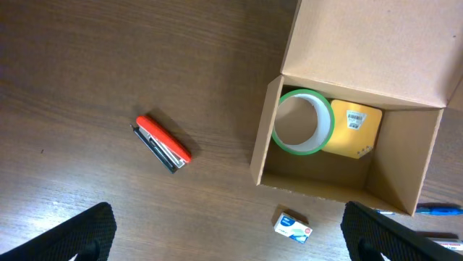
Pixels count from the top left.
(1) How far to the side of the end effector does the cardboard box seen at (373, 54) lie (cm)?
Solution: Right: 15.5 cm.
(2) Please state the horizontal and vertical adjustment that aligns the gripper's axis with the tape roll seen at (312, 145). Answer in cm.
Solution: Right: 11.5 cm; down: 9.2 cm.
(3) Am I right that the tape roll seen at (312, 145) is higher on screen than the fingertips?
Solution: Yes.
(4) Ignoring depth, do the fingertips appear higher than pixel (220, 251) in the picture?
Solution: Yes.
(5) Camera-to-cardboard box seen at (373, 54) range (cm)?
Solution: Approx. 25.3 cm.
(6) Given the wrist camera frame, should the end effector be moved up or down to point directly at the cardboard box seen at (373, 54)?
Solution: Up.
